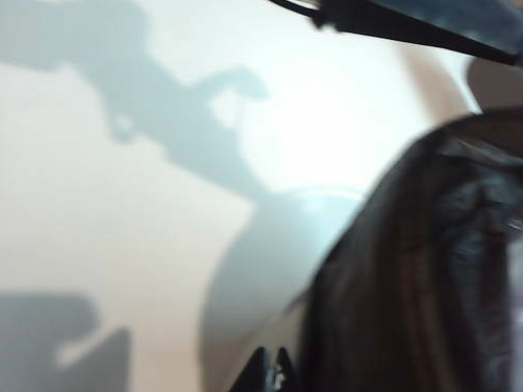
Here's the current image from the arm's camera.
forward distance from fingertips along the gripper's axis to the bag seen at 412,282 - 6 centimeters.
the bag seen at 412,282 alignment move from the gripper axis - Right 4 centimeters, down 3 centimeters.
